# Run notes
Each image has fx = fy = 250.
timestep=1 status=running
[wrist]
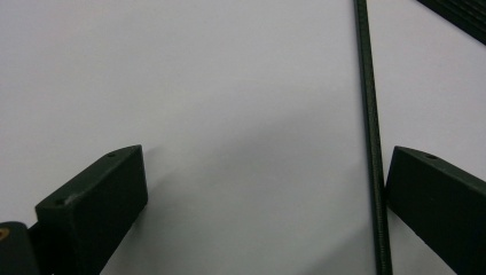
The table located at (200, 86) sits 122 millimeters from the camera.
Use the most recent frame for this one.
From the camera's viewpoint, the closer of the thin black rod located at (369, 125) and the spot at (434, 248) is the spot at (434, 248).
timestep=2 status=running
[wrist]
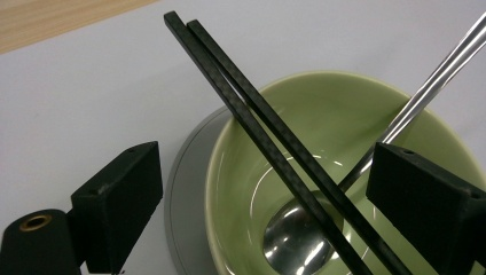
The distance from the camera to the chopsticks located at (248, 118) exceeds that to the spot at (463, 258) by 41 millimeters.
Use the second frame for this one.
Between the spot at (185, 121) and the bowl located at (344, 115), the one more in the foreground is the bowl located at (344, 115).
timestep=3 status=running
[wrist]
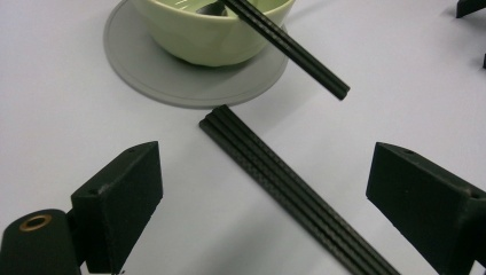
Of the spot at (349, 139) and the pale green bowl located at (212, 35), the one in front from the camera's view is the pale green bowl located at (212, 35).
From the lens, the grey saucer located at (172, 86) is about 186 millimeters away.
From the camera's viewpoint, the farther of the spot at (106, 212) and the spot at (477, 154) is the spot at (477, 154).
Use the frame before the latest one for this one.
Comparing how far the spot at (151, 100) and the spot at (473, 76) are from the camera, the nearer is the spot at (151, 100).
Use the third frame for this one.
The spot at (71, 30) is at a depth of 206 millimeters.
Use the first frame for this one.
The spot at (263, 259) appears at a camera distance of 91 millimeters.
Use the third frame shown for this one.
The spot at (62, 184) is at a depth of 147 millimeters.
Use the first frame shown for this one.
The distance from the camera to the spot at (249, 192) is 100 millimeters.
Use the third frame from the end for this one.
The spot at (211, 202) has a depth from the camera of 99 millimeters.
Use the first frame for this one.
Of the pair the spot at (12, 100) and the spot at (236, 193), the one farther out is the spot at (12, 100).
